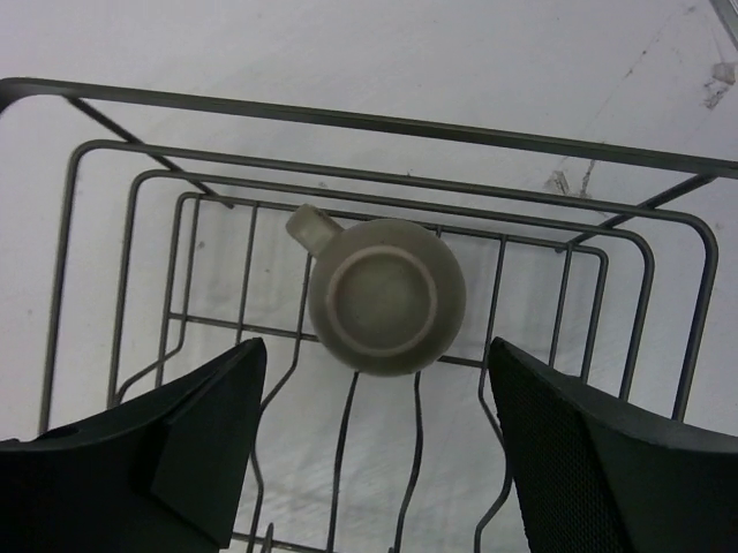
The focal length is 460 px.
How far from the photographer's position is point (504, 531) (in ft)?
0.78

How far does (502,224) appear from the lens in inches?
9.10

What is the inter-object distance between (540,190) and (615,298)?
0.218ft

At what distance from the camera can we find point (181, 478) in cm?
8.6

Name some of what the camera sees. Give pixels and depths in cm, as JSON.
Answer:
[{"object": "olive-grey mug", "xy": [386, 297], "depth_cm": 16.3}]

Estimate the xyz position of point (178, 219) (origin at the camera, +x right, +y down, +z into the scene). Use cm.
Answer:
(-10.9, -3.5, 24.6)

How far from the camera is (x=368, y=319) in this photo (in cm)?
16.4

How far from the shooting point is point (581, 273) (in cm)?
22.8

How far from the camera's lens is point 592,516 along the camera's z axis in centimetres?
7.6

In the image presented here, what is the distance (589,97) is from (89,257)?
0.929ft

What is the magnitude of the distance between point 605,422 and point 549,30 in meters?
0.21

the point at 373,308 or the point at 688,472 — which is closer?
the point at 688,472

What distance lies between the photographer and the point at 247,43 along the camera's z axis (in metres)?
0.24

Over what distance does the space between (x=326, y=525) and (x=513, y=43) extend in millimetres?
273

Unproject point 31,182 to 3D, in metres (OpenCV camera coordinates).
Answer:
(-0.199, -0.058, 0.258)

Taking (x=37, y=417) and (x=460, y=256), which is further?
(x=37, y=417)

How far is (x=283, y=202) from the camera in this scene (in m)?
0.24

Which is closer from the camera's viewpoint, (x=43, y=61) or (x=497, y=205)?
(x=497, y=205)
